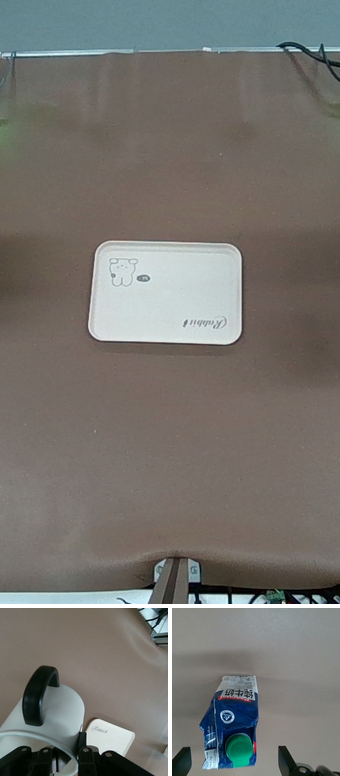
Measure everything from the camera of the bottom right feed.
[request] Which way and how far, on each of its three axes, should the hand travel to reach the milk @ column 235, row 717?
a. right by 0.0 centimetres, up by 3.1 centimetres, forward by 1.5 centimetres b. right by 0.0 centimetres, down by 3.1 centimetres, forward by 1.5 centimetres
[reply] a
